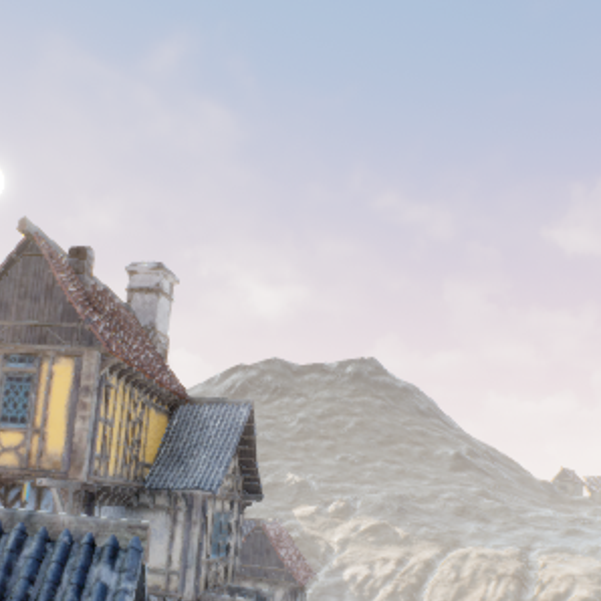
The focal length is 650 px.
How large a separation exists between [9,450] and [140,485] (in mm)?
4156

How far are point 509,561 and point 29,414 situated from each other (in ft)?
214

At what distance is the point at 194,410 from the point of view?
20.2m

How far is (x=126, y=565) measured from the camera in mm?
4408

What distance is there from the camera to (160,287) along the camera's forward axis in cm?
2246

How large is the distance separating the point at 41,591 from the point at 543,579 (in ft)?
228

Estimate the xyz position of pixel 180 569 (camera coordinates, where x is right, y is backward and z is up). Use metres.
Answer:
(-3.36, -16.72, -7.60)

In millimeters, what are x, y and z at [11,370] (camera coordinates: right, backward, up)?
(-6998, -14777, -1740)

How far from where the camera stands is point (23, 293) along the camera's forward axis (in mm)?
15564

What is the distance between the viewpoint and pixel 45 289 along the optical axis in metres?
15.5

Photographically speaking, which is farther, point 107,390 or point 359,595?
point 359,595

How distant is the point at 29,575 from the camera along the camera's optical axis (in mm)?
4226

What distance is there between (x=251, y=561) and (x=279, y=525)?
5.79 metres

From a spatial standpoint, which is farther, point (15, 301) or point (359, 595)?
point (359, 595)

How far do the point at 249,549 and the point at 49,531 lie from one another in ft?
97.0

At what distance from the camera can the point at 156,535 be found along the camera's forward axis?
17.2 metres

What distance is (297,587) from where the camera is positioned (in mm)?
32092

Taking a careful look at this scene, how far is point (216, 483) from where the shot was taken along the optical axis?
56.3ft

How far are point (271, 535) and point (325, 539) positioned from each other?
1810 inches

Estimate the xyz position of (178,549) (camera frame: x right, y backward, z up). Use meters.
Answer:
(-3.46, -16.97, -7.11)
